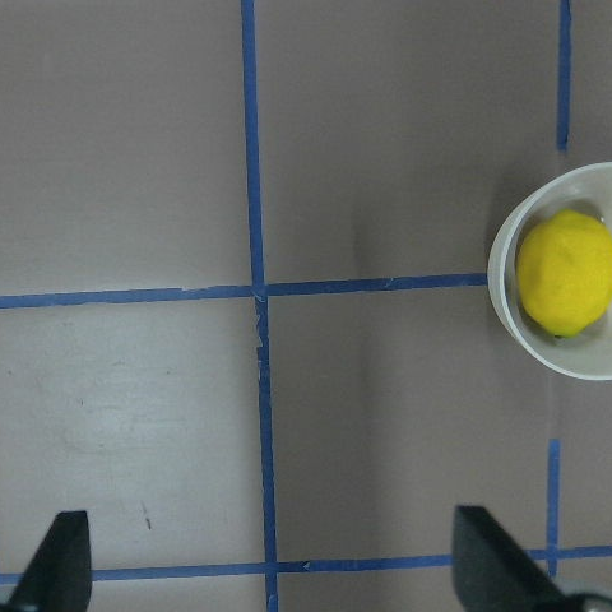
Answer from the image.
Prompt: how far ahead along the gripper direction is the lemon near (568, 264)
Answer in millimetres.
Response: Approximately 274 mm

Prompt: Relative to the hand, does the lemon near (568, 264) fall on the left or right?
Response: Right

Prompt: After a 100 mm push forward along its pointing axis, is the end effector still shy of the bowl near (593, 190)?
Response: Yes

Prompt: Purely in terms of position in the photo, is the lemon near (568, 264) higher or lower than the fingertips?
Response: Higher

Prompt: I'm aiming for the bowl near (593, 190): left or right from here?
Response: Right

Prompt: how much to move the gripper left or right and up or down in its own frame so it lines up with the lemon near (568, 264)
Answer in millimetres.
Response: Right: 234 mm, up: 59 mm

